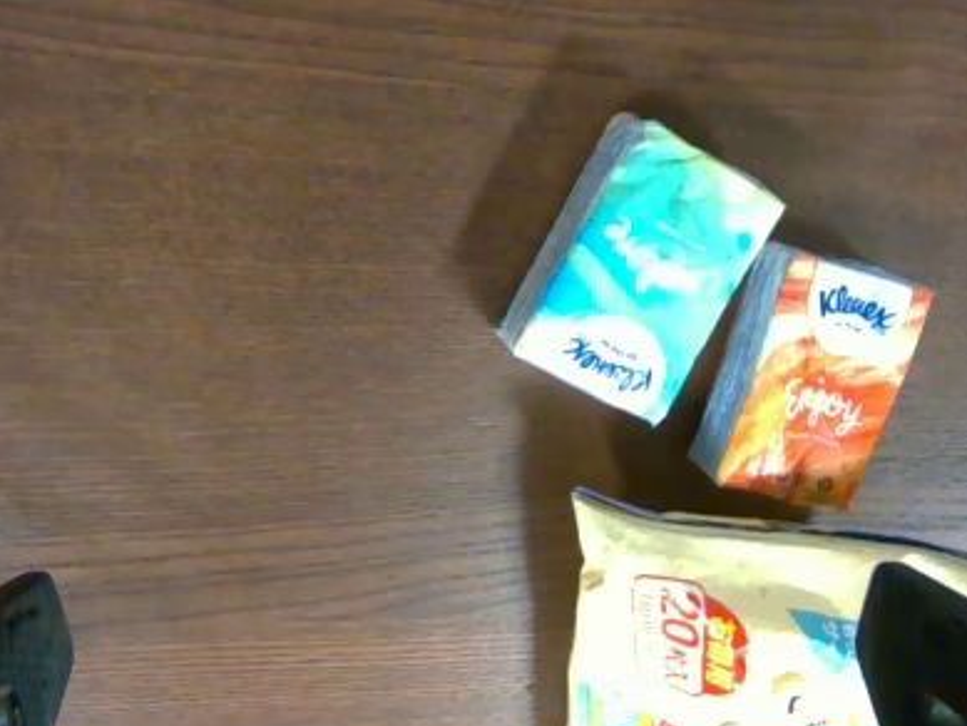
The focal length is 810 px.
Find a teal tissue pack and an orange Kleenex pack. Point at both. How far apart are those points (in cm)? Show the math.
Teal tissue pack: pixel (669, 215), depth ≈ 22.2 cm
Orange Kleenex pack: pixel (829, 324), depth ≈ 23.6 cm
Difference across the image ≈ 5.9 cm
Depth difference = 23.6 − 22.2 = 1.4 cm
Total distance = √(difference across the image² + depth difference²) = √(5.9² + 1.4²) = 6.1 cm
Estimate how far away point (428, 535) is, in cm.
26.2
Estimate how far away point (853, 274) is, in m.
0.235
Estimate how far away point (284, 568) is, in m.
0.256
